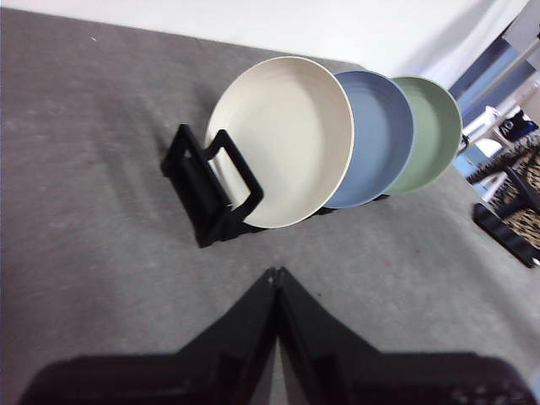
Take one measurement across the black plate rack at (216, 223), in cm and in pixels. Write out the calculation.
Actual span ≈ 14.4 cm
Opposite edges: (184, 124), (239, 234)
Span in pixels = sqrt((239 - 184)^2 + (234 - 124)^2) = 123 px
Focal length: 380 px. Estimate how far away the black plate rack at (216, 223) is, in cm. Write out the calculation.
Depth = focal length * actual span / span in pixels = 380 * 14.4 / 123 = 44.5 cm
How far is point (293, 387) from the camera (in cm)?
9.5
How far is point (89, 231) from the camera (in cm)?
38.7
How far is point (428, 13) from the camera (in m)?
1.037
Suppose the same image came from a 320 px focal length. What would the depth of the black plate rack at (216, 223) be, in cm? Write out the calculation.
Depth = focal length * actual span / span in pixels = 320 * 14.4 / 123 = 37.5 cm
